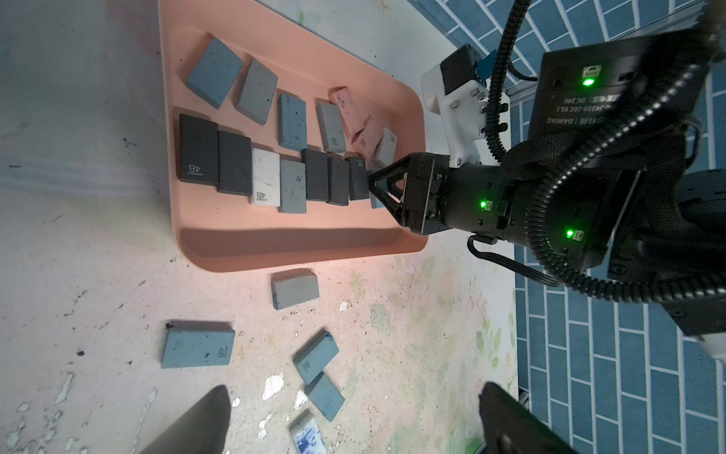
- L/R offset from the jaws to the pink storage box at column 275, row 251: left by 7.4 centimetres
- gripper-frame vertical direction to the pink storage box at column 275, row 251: down
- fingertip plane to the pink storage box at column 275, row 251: 14.5 centimetres
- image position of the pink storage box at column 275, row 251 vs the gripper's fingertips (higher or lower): higher
